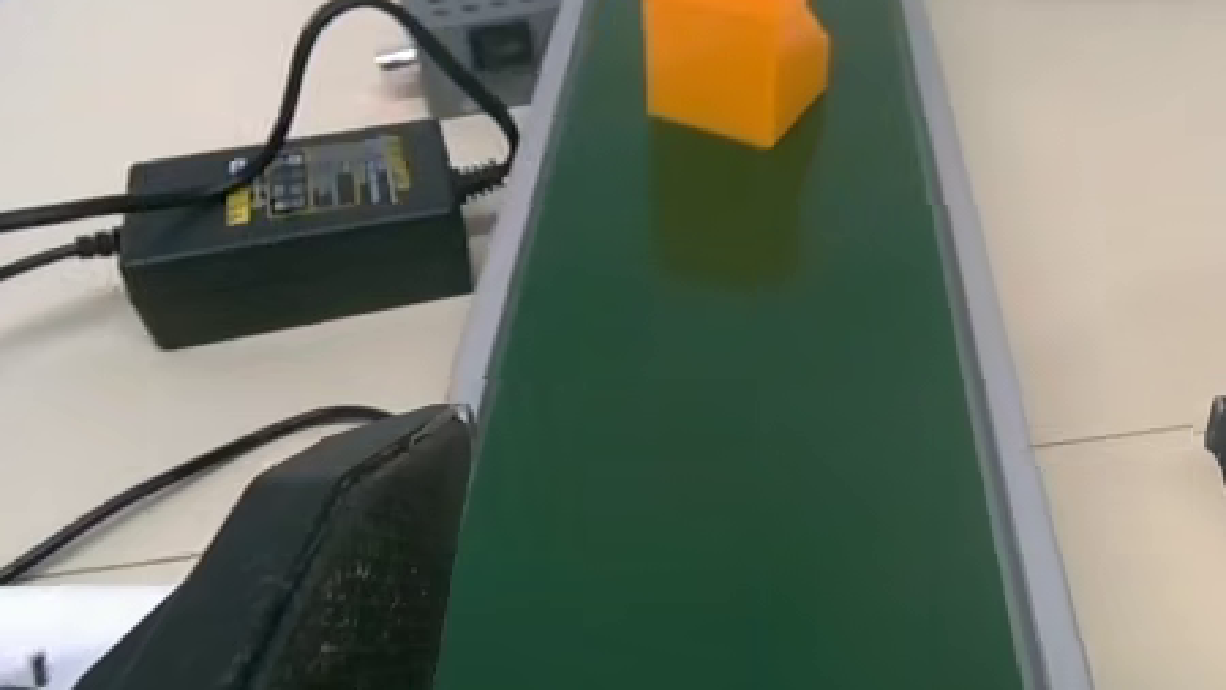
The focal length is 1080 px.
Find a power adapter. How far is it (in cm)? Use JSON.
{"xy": [350, 227], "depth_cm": 28.7}
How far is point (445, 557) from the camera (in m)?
0.093
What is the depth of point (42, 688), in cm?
19.3
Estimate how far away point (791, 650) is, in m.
0.146
